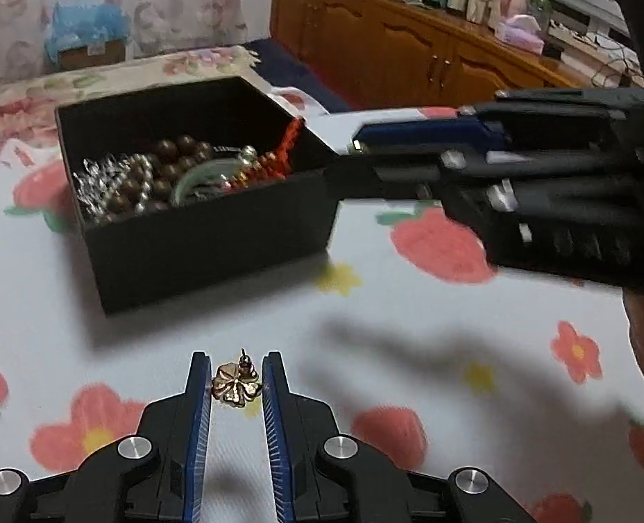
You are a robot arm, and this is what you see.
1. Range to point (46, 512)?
About 0.057 m.
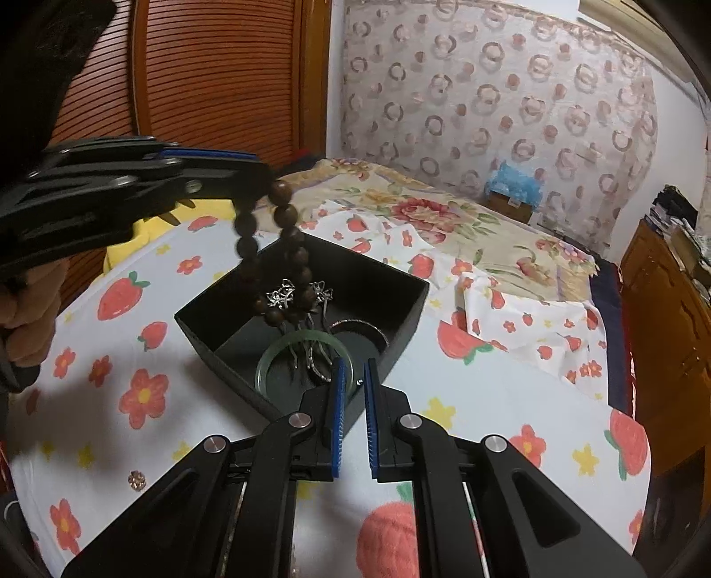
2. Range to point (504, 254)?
About 0.852 m.
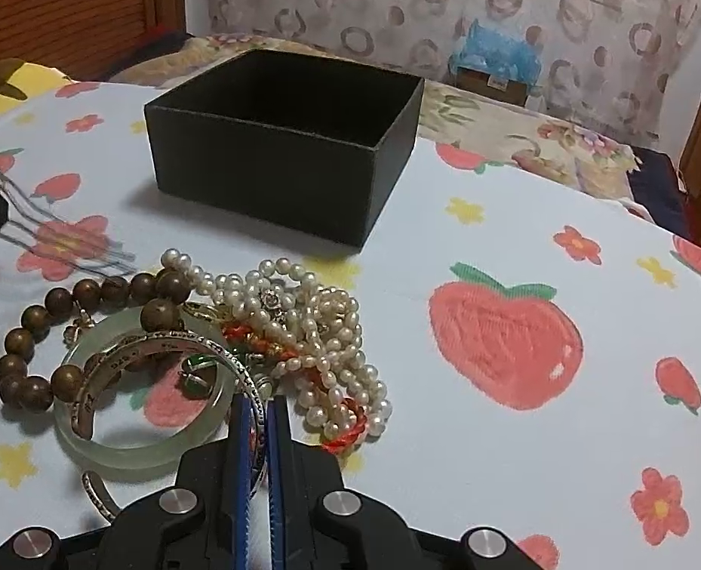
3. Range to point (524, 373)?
About 0.192 m.
